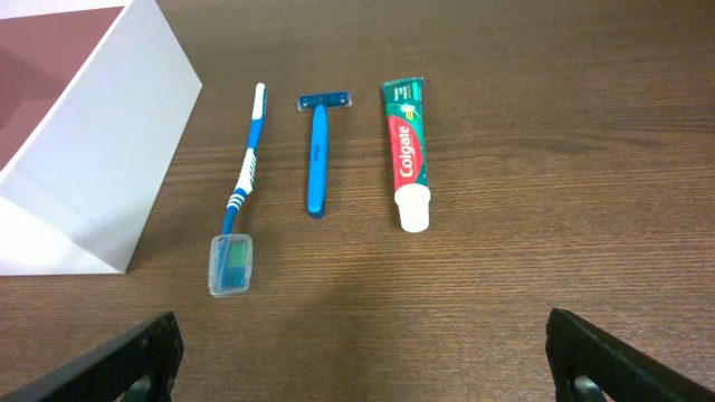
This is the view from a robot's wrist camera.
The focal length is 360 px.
Is the toothbrush at (241, 191) leftwards compared to the claw? Write 1 for yes and 0 for no.
1
Are the gripper fingertips closer than 30 centimeters to the toothpaste tube at (407, 151)? Write 1 for yes and 0 for no.
1
how far the blue razor at (321, 151) from gripper fingers
Tell me briefly.
I'd put it at 17.6 centimeters.
From the fingertips, how far forward (along the gripper axis) is the toothbrush at (241, 191)? Tell me briefly.
The toothbrush at (241, 191) is 15.5 centimeters ahead.
